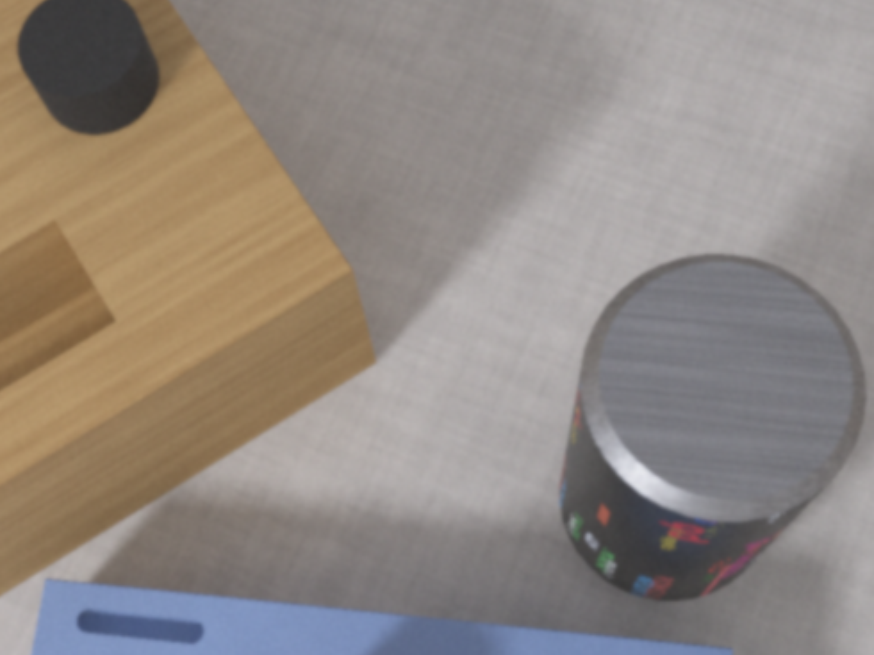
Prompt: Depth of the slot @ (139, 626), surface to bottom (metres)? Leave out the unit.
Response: 0.007

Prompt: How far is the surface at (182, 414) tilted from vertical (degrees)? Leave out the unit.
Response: 0

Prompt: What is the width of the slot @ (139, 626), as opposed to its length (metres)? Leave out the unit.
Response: 0.007

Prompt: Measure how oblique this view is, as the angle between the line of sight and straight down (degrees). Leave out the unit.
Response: 21

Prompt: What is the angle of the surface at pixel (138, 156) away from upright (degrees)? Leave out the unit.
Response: 90

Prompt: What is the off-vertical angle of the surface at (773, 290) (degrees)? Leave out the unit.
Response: 90

